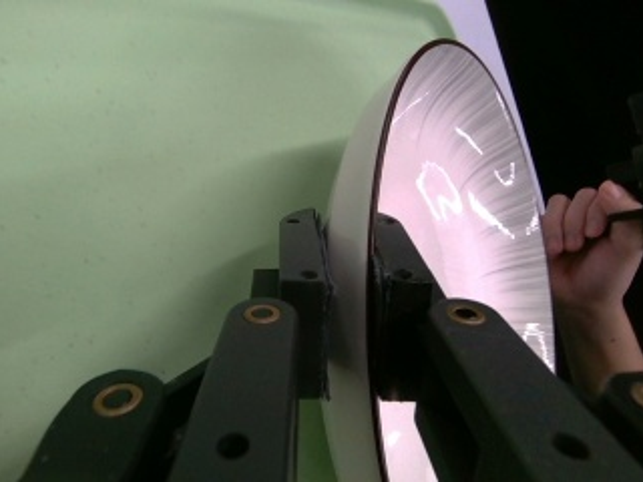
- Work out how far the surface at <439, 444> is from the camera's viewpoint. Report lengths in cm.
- 7.1 cm
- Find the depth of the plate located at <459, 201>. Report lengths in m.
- 0.197 m
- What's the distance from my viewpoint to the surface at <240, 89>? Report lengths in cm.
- 13.9 cm
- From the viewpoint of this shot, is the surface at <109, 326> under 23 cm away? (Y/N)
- Y
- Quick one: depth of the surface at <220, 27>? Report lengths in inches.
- 5.3 in
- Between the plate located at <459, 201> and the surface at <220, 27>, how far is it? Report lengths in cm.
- 12.2 cm
